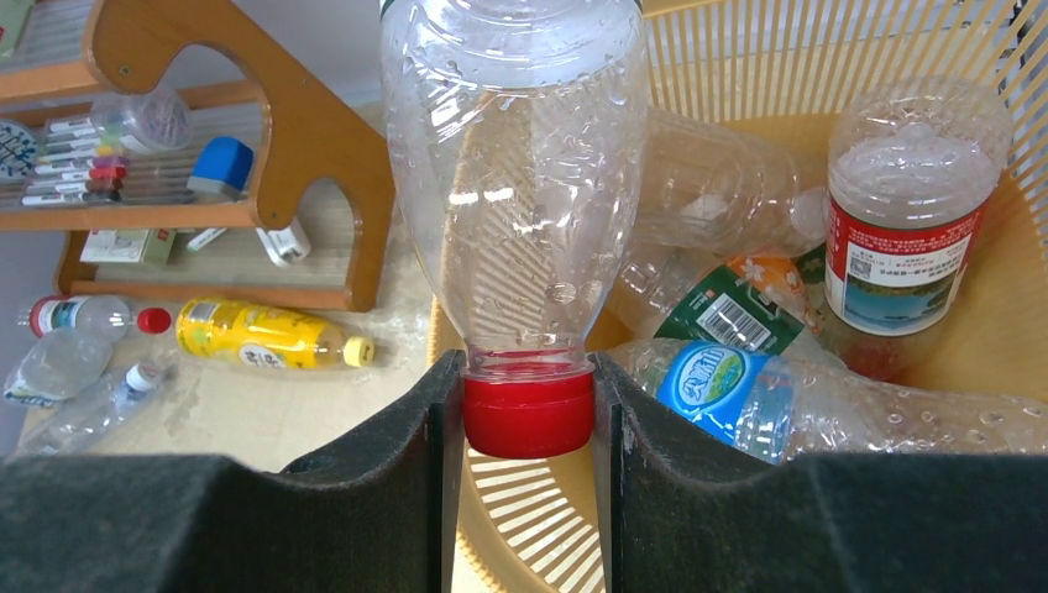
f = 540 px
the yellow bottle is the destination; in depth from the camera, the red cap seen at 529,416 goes farther
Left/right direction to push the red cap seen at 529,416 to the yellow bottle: left.
